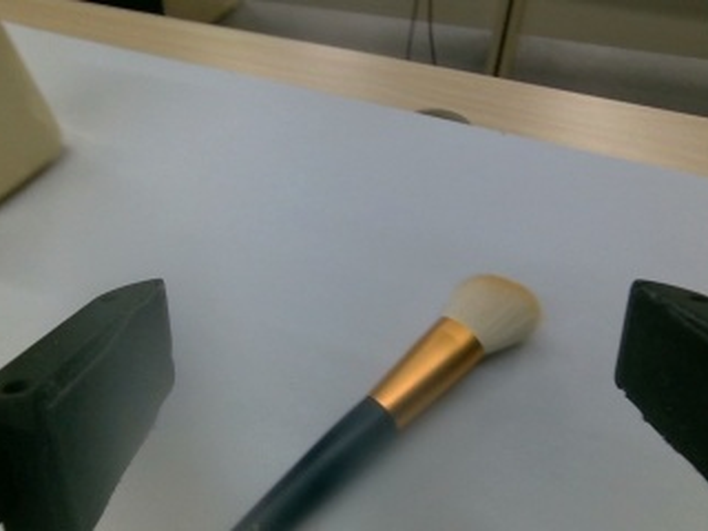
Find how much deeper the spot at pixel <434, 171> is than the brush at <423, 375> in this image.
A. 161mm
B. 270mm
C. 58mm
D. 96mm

D. 96mm

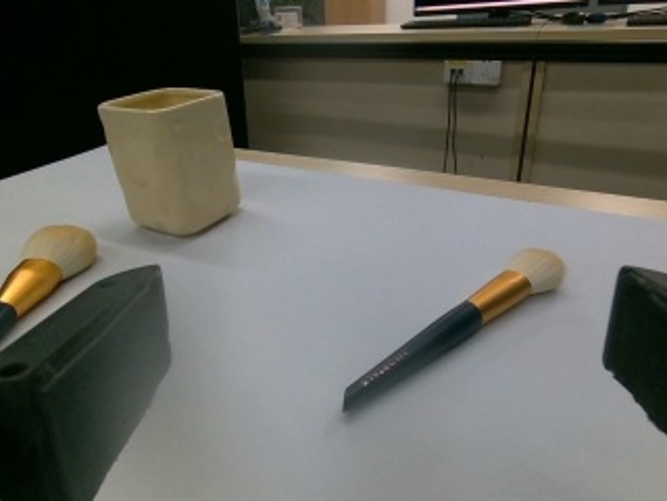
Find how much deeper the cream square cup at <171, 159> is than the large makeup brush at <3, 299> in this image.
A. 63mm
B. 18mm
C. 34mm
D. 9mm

A. 63mm

